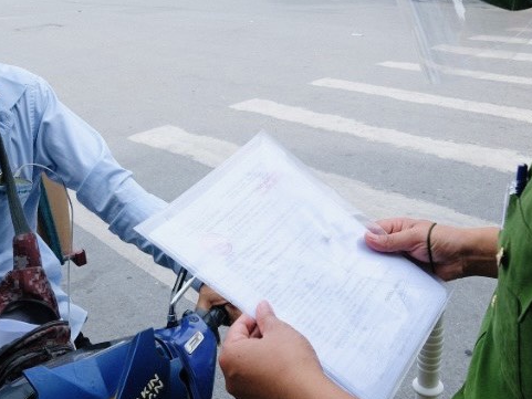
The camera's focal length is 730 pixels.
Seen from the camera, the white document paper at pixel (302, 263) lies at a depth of 29.3 inches.
